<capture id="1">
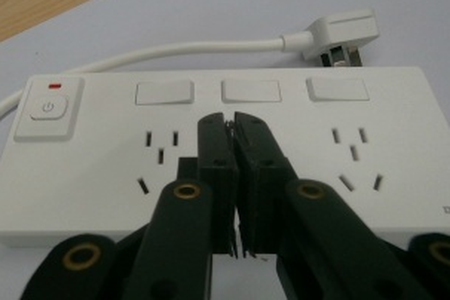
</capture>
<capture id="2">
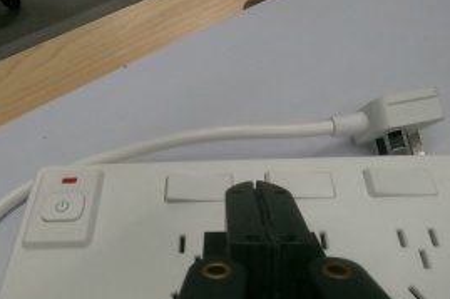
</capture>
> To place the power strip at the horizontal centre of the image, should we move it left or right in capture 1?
Right
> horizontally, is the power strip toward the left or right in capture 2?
Right
